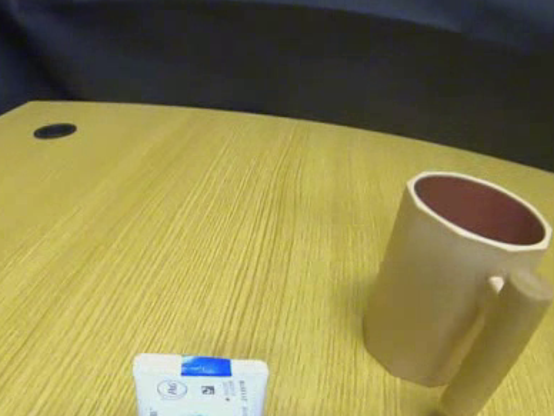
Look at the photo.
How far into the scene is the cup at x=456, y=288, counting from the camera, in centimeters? 18.0 centimeters.
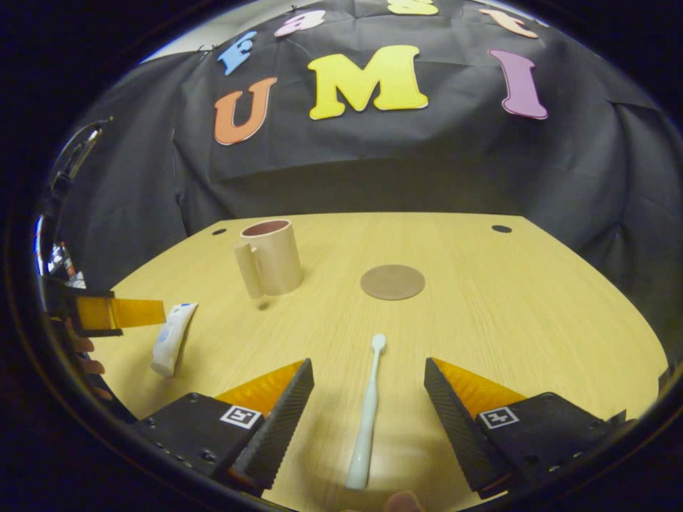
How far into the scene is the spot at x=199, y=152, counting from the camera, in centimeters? 78.0 centimeters.
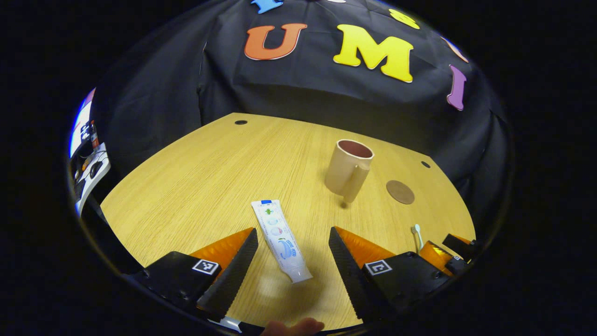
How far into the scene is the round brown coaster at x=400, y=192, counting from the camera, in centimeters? 29.3 centimeters.
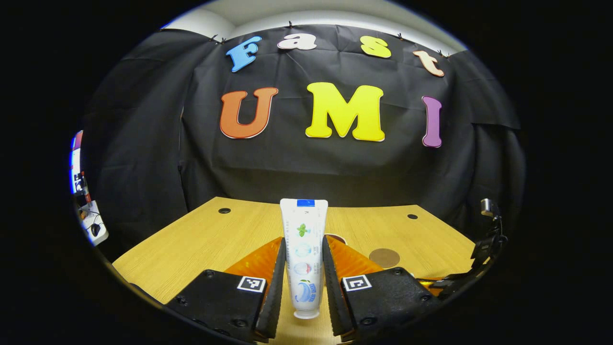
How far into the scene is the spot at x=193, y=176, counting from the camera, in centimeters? 63.0 centimeters.
